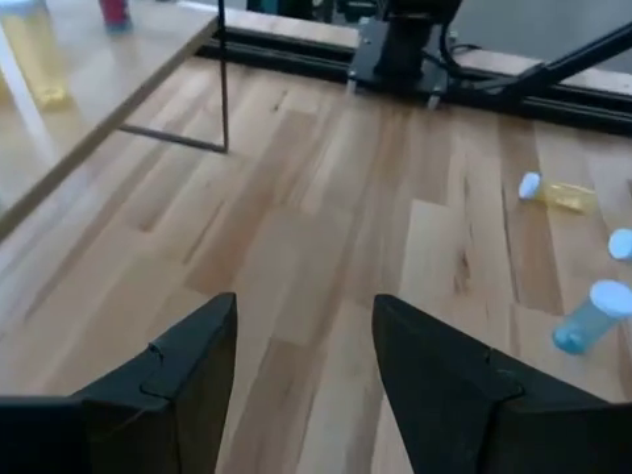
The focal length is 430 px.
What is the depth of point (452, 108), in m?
0.546
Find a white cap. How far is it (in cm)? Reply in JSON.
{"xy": [615, 300], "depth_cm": 27.8}
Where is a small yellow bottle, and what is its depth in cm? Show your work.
Pixel: (568, 196)
Opposite edges: (520, 183), (597, 202)
Size in pixels = √((597 − 520)² + (202 − 183)²) = 79 px
Actual size ≈ 7.7 cm
Depth = focal length × actual size / size in pixels = 430 × 7.7 / 79 = 41.9 cm
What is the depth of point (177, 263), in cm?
36.4
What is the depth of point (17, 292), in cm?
33.9
